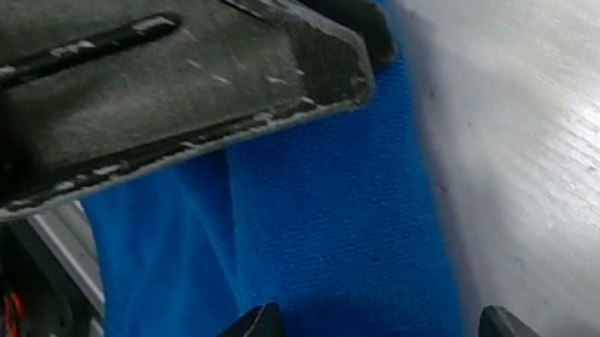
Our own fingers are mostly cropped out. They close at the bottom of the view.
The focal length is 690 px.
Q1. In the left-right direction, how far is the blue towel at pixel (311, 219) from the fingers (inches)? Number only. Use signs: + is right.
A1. -0.6

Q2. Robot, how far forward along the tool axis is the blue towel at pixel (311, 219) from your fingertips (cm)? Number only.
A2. 2.2

